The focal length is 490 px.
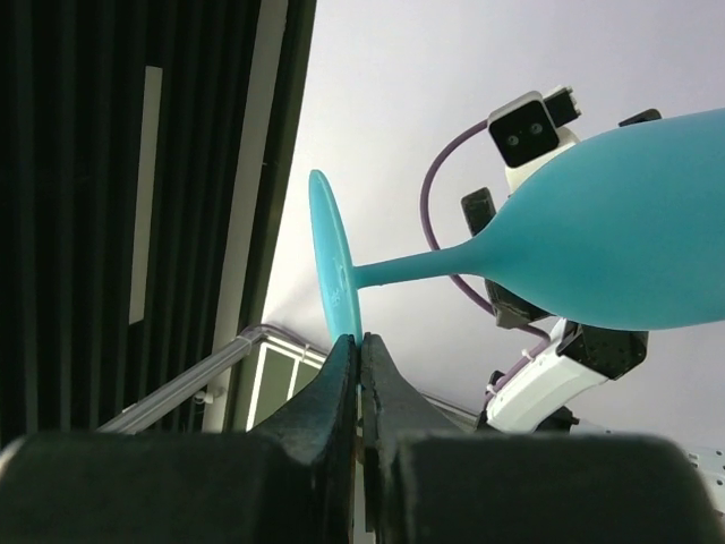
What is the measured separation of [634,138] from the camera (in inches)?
6.56

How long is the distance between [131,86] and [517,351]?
65.42 inches

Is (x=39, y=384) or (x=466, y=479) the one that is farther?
(x=39, y=384)

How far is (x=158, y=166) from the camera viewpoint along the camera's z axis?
207.9 centimetres

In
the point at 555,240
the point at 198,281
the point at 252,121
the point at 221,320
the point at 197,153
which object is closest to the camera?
the point at 555,240

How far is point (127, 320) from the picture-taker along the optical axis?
2243mm

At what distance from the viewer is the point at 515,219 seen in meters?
0.168

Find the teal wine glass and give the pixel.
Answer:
(672, 238)

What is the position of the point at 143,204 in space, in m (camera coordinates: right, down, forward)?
(-0.944, -0.290, 2.107)

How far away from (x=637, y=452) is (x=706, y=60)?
2.759 ft

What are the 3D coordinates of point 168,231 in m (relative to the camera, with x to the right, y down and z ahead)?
(-0.895, -0.185, 2.257)

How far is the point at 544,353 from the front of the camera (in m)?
0.499

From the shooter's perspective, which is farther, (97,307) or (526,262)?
(97,307)

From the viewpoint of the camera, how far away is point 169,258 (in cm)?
231.9

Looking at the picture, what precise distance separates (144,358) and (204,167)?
99.6 cm

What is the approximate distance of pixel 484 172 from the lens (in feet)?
2.701

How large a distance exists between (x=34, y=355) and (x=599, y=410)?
1939 mm

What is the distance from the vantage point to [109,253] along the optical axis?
6.737ft
